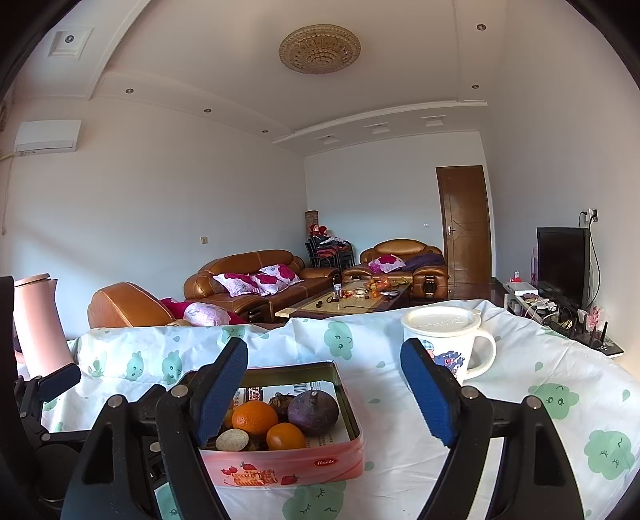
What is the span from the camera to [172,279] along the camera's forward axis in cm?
238.1

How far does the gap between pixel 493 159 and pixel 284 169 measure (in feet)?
12.15

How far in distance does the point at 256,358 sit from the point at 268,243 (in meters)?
3.64

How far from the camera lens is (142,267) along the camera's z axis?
6.745ft

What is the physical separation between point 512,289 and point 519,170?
1.71 m

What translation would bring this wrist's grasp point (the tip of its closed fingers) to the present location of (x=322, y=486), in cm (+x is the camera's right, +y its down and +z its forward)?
(-0.1, 13.9, 2.0)

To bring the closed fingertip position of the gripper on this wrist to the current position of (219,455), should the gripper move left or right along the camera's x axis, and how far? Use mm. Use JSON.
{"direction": "left", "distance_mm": 80}

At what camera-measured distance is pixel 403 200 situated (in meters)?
4.10

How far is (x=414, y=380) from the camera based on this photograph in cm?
9.4

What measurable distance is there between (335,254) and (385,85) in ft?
9.14

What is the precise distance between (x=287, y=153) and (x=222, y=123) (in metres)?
1.63

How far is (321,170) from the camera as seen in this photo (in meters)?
4.67

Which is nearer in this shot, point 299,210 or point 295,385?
point 295,385

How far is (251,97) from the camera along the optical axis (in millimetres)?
2442

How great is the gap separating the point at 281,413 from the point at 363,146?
4.86 metres

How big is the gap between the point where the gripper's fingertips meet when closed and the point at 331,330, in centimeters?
25.5

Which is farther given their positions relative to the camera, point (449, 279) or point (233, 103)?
point (449, 279)

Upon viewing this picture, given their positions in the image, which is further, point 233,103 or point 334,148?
point 334,148

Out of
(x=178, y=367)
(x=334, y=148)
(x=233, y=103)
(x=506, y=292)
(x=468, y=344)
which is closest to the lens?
(x=468, y=344)

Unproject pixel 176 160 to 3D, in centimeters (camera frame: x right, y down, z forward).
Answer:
(-176.7, -138.9, 235.1)

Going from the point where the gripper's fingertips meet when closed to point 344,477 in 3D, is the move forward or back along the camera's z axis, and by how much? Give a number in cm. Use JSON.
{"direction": "forward", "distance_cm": 2.5}

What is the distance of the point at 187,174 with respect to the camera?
2509 mm

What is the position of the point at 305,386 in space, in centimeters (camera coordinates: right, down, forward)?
(-2.2, 14.6, 30.0)

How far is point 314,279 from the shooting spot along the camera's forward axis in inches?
139.33

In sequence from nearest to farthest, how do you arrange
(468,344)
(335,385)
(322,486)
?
(322,486)
(468,344)
(335,385)

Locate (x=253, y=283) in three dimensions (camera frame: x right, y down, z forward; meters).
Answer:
(-0.760, 0.086, 2.621)

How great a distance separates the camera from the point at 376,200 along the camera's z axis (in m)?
4.30
